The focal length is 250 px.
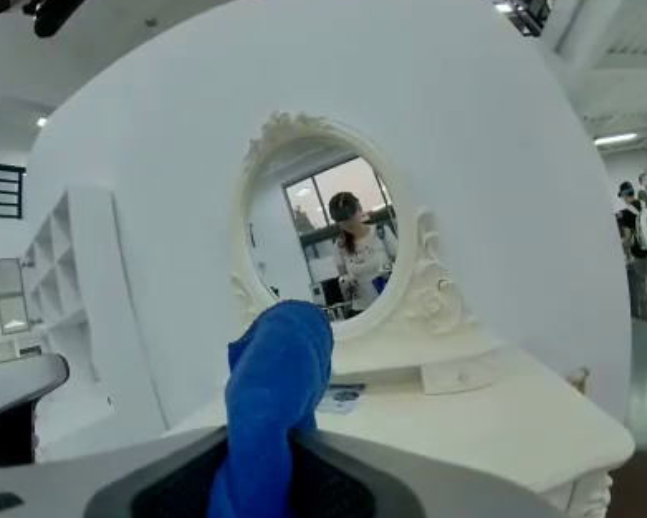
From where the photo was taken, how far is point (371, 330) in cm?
67.1

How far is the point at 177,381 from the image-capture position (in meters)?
0.888

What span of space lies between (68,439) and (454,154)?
159.9 cm

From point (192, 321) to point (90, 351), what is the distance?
105.3 centimetres

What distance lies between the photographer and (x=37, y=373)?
8.2 centimetres

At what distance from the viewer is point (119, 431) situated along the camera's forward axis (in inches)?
26.58

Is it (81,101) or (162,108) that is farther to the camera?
(81,101)

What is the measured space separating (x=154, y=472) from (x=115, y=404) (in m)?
1.201

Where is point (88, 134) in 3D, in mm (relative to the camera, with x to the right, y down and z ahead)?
(-1514, -950, 1182)

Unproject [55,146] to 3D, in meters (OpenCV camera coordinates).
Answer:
(-2.253, -1.160, 1.376)

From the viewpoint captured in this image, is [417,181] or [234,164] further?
[234,164]

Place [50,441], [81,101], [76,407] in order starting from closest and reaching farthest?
1. [50,441]
2. [76,407]
3. [81,101]

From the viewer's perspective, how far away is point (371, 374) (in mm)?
617

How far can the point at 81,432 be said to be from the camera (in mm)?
521

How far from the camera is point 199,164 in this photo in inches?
34.59

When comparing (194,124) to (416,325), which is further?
(194,124)

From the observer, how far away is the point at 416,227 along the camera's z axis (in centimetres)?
66.0

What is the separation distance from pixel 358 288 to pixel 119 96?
5.636 ft

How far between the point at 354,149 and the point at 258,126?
345mm

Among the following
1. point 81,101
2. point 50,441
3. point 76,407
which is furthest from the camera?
point 81,101

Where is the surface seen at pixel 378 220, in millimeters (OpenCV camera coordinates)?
(155, -108, 730)

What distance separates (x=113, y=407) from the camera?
2.289ft

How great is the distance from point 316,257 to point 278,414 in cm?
70.0
